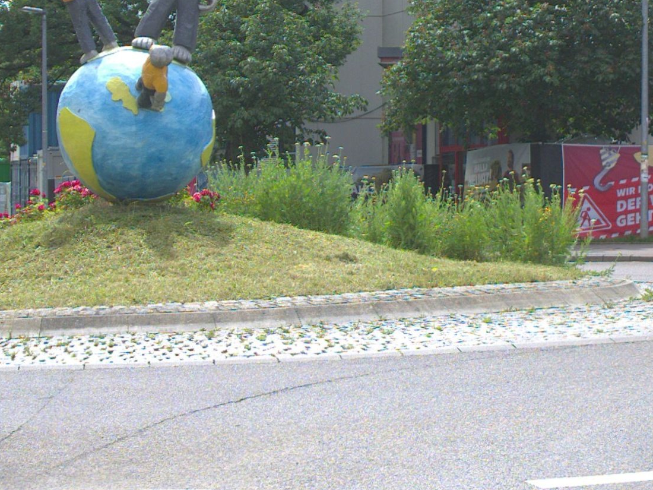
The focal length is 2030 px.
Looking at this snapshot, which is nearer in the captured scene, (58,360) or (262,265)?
(58,360)

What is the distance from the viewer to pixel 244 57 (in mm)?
47257

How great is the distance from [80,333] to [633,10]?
24234mm

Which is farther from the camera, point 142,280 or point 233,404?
point 142,280

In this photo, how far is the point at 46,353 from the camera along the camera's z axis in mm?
16691

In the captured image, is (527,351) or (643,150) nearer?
(527,351)

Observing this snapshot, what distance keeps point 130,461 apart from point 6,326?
24.2 ft

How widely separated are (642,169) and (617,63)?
2.54 m

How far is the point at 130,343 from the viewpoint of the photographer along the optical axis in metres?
17.0

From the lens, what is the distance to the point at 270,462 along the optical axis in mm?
10773

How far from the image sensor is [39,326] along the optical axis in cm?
1802

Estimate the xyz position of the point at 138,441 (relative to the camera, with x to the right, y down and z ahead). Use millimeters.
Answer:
(-1077, 1115, 11644)

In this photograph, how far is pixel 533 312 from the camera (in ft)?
63.4

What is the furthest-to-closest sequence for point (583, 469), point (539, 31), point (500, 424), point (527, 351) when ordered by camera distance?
point (539, 31) > point (527, 351) > point (500, 424) > point (583, 469)

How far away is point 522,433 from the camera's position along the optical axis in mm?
11761

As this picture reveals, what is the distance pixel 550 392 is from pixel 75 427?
10.9ft

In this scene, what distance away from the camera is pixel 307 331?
1775cm

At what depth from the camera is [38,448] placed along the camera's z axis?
37.0 feet

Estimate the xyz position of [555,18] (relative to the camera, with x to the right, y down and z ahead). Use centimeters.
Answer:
(452, -446, 4028)

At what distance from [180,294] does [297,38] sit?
94.9 ft

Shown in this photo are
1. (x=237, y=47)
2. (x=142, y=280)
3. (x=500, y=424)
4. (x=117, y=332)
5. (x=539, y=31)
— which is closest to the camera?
(x=500, y=424)

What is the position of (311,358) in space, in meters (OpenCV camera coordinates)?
(-0.12, 0.87, 15.79)

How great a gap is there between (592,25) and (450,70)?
3.09 m
